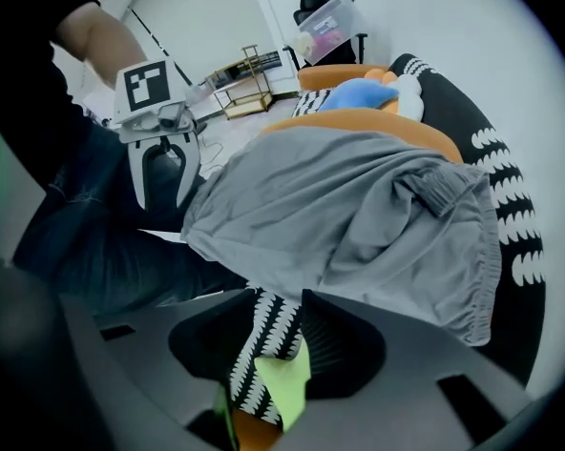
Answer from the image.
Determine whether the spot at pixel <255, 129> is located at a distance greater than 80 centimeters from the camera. Yes.
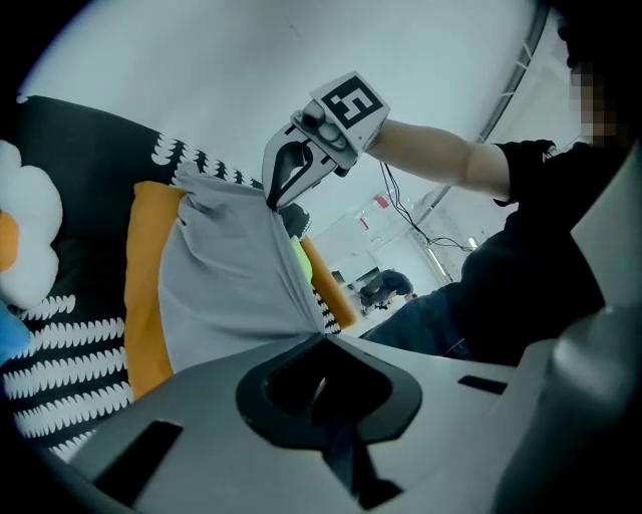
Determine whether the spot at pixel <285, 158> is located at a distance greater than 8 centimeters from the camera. Yes.
